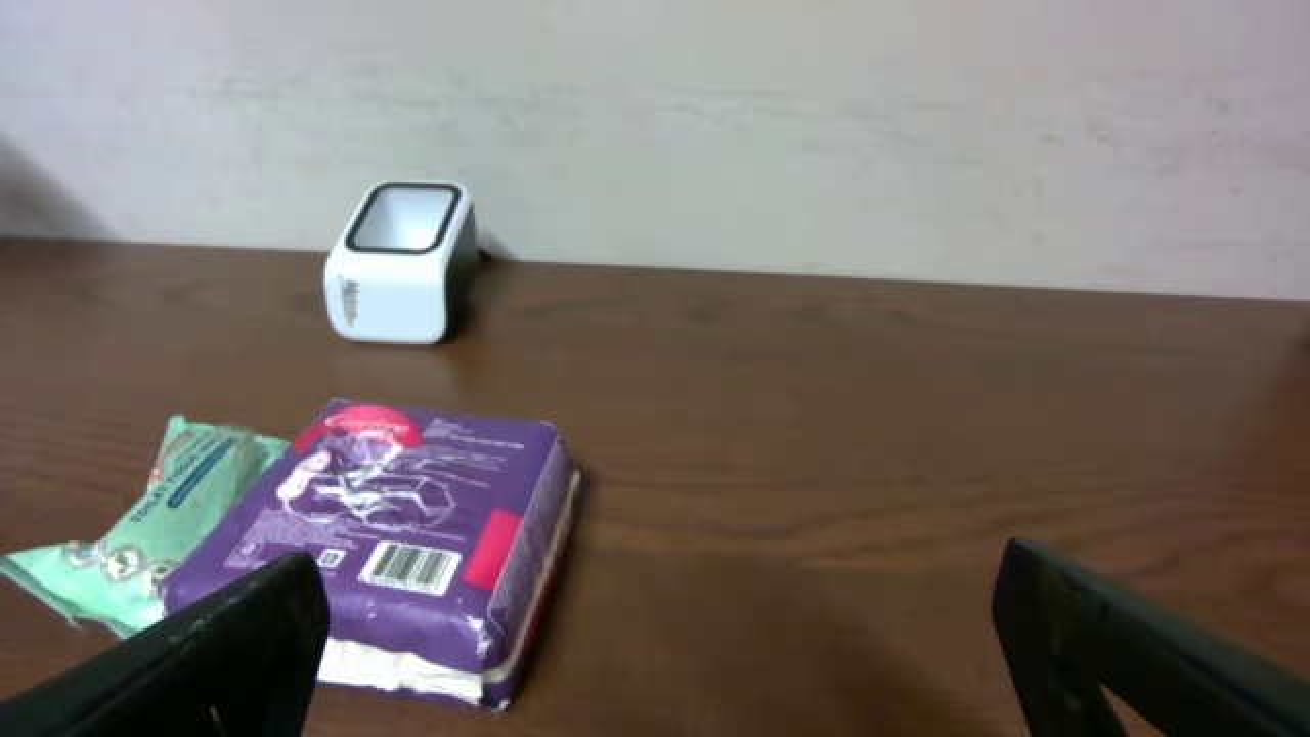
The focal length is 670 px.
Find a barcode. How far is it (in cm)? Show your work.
Location: (406, 566)
Edge pixels: (370, 560), (452, 574)
Apparent span = √((452 − 370)² + (574 − 560)²) = 83 px
True span ≈ 3.0 cm
Depth = focal length × true span ÷ apparent span = 670 × 3.0 ÷ 83 = 24.2 cm
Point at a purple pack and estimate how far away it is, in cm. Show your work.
Location: (420, 498)
Edge pixels: (224, 520), (551, 570)
Apparent span = √((551 − 224)² + (570 − 520)²) = 331 px
True span ≈ 12.7 cm
Depth = focal length × true span ÷ apparent span = 670 × 12.7 ÷ 331 = 25.7 cm
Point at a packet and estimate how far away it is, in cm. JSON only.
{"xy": [93, 580], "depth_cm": 25.2}
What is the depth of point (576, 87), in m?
0.522
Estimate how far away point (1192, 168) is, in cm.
50.8
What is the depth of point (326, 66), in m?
0.532
